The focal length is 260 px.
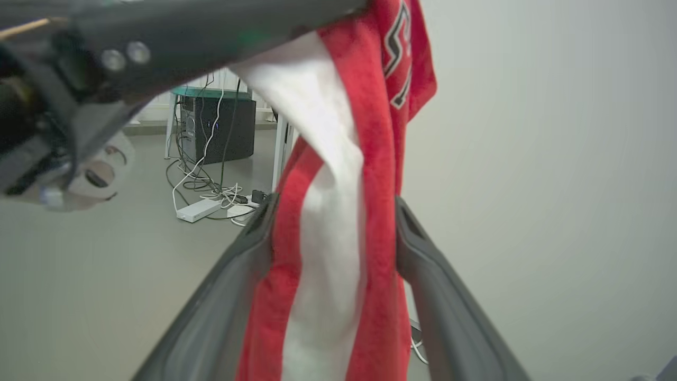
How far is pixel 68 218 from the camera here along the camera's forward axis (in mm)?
1023

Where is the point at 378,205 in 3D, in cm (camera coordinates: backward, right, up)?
(-8.6, 1.4, -0.5)

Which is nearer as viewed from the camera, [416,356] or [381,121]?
[381,121]

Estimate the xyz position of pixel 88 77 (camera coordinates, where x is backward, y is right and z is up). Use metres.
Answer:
(-0.061, -0.061, 0.028)

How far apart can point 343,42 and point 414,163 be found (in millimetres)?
584

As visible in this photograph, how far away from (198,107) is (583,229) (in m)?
1.89

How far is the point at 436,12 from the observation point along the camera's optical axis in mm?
540

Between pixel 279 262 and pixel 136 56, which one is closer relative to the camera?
pixel 136 56

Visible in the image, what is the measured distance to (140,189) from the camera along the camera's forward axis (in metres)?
1.36

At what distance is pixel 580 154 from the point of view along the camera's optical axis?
45.1 cm

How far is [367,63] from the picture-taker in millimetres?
79

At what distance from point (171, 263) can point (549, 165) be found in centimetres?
110.8

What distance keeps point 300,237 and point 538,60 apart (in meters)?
0.59

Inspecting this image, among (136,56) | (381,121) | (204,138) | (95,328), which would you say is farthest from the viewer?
(204,138)

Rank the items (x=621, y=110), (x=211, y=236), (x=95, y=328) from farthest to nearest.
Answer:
(x=211, y=236)
(x=95, y=328)
(x=621, y=110)

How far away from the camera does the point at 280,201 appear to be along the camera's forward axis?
0.301 ft

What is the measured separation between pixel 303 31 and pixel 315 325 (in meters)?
0.10

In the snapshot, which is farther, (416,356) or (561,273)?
(416,356)

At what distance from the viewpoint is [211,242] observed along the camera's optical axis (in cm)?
103.6

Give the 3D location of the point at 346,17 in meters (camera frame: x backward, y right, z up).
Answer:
(-0.077, 0.003, 0.052)

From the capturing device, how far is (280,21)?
0.07 m

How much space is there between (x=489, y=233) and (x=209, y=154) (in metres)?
1.81

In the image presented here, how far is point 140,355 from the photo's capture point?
0.59 meters
